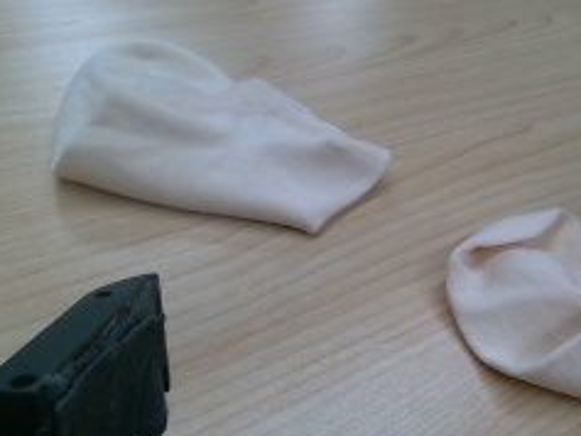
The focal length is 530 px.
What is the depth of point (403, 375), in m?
0.153
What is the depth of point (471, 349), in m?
0.162
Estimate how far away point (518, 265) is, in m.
0.176
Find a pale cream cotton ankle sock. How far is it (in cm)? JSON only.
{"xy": [182, 138], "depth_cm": 17.9}
